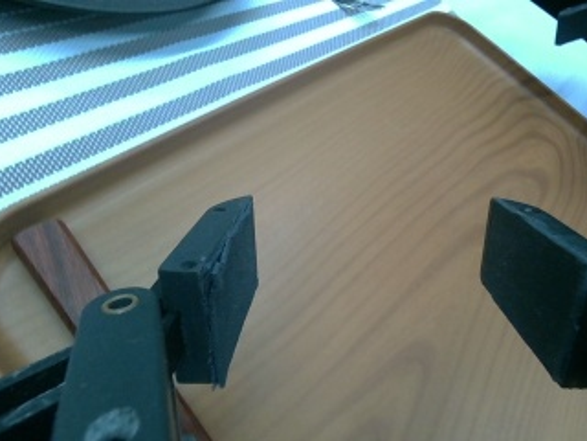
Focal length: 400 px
camera proximity the knife handle @ [55, 267] vs the bare tray @ [400, 157]: the knife handle
proximity winner the surface at [277, 269] vs the surface at [455, 193]: the surface at [277, 269]
the surface at [466, 418] camera distance: 6 inches
more distant of the surface at [233, 397] / the surface at [112, 48]: the surface at [112, 48]
lens-to-surface at [523, 408] distance: 6 inches
depth at the surface at [0, 76]: 7 inches
Euclidean distance the bare tray @ [400, 157] to the surface at [0, 76]: 8 inches
